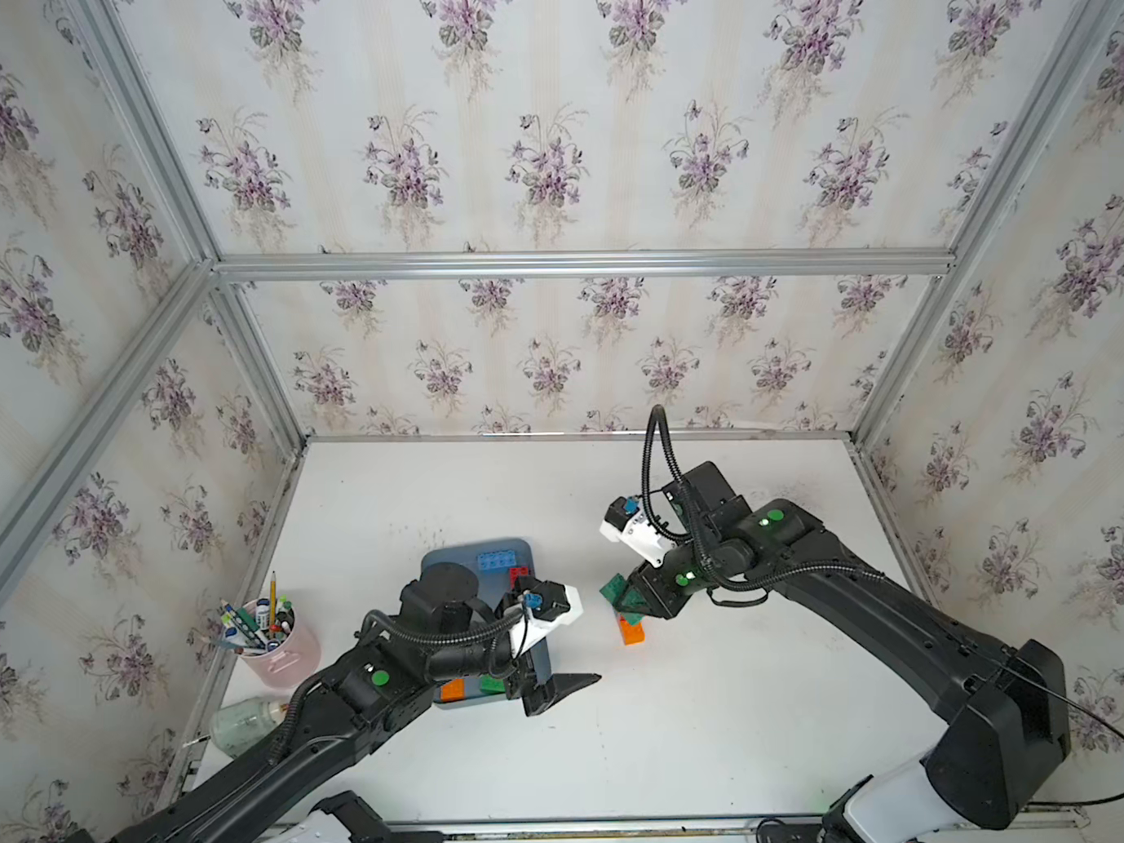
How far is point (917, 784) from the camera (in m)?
0.533
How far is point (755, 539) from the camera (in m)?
0.564
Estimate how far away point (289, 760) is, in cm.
47.5
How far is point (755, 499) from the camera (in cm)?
113.9
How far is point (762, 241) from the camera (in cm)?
98.1
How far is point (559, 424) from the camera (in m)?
1.260
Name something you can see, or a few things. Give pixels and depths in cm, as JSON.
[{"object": "pen cup with pens", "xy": [274, 643], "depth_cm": 82.1}]
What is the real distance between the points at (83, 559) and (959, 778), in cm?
94.5
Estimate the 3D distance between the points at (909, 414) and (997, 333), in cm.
24.6
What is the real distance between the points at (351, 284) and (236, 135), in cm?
25.4
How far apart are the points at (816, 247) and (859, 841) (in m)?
0.859
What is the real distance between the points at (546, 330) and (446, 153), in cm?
33.9
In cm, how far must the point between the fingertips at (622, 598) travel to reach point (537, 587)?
16.4
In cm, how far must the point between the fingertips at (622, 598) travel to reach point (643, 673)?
19.8
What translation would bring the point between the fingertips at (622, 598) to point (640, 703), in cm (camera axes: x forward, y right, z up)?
9.5, 3.6, -17.4
